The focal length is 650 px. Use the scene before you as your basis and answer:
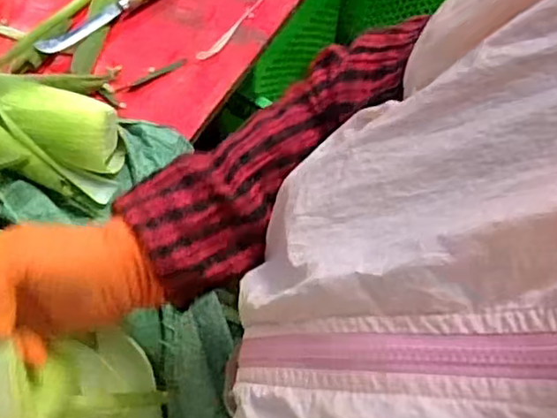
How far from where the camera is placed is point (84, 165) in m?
0.638

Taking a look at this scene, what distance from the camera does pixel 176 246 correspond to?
1.301 ft

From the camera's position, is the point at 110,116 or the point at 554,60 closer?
the point at 554,60

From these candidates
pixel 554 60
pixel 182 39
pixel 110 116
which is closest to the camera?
pixel 554 60

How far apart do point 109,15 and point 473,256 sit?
63.3 cm

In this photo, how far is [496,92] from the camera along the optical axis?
25.7 centimetres

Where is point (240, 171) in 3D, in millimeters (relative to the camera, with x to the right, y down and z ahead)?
(-24, -24, 407)

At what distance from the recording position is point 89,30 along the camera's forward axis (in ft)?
2.428

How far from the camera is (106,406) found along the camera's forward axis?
2.214 ft

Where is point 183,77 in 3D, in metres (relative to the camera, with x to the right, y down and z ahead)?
(-0.110, -0.152, 0.736)

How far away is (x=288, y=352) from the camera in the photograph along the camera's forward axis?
30.3 cm

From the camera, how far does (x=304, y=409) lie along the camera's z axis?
0.279m

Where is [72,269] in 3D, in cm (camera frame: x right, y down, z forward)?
(-12.3, 3.7, 37.7)

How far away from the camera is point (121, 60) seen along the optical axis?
0.737 m

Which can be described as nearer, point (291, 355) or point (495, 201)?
point (495, 201)

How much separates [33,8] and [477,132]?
2.242 feet

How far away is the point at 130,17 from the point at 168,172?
0.422 meters

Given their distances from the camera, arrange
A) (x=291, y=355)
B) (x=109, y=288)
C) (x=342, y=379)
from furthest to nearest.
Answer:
1. (x=109, y=288)
2. (x=291, y=355)
3. (x=342, y=379)

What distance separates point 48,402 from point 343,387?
21.9cm

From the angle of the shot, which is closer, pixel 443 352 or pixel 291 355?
pixel 443 352

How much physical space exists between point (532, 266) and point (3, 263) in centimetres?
27.6

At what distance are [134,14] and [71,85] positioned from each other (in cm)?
13.1

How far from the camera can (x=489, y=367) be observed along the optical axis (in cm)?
23.7
